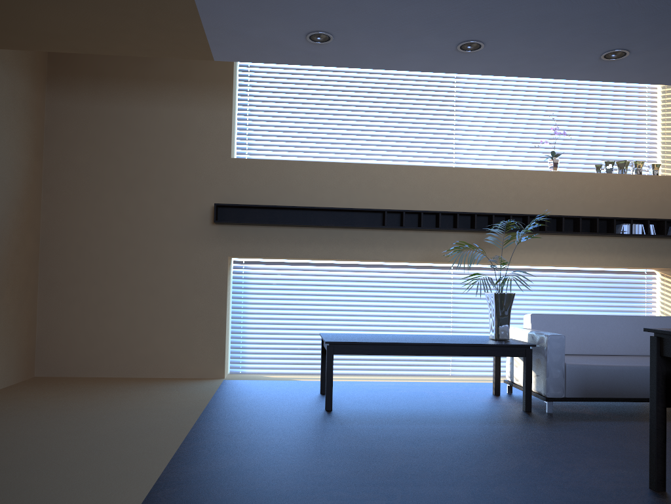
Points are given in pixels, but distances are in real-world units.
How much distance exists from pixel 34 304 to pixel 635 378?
6.17 m

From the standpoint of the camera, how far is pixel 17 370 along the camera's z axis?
6047 mm

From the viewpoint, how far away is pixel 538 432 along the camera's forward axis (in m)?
4.48

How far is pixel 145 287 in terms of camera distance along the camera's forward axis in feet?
21.6

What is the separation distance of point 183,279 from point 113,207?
1130 millimetres

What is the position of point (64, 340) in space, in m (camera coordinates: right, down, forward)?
(-3.04, 0.82, 6.51)

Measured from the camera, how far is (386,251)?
6.84 m

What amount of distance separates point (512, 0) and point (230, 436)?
3.57 m

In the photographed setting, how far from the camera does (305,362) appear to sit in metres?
7.08

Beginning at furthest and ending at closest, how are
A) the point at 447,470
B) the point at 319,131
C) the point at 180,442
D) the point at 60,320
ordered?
the point at 319,131
the point at 60,320
the point at 180,442
the point at 447,470

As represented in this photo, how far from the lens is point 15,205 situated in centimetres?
591

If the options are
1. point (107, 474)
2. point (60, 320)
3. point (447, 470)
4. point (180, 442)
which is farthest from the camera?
point (60, 320)

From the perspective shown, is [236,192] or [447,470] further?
[236,192]

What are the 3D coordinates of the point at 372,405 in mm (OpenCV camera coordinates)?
(341, 1267, 5345)

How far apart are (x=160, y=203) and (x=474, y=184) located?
3684 mm

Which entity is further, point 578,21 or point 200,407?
point 200,407

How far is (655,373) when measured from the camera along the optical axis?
3.22m

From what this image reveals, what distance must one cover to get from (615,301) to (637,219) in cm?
113

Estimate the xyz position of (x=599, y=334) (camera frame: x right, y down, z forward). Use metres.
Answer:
(2.72, 0.69, 6.00)

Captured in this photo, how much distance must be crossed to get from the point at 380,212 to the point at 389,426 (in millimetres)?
2929

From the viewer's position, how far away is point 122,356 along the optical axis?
21.5ft

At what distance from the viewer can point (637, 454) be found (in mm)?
3922
